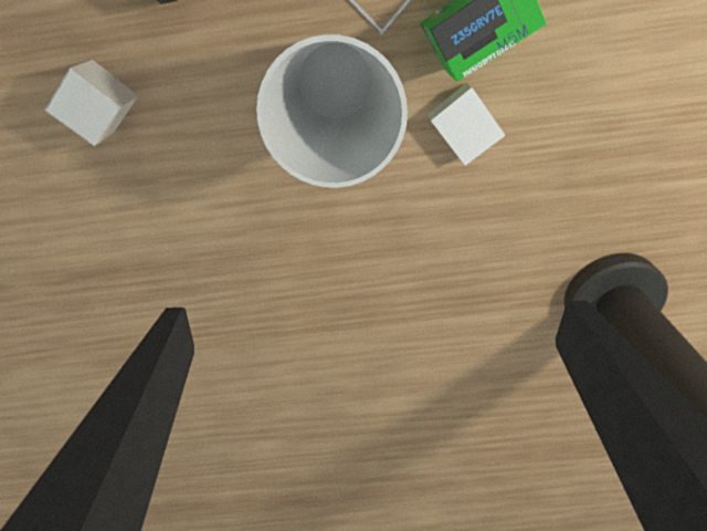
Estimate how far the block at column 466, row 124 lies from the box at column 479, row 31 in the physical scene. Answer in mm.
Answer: about 74 mm
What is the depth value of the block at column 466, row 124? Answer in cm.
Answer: about 37.2 cm
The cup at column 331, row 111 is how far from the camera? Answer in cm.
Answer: about 37.9 cm
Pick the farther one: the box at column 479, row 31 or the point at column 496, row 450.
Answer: the point at column 496, row 450
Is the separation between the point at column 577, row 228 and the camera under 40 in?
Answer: yes
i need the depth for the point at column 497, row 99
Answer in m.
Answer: about 0.380 m
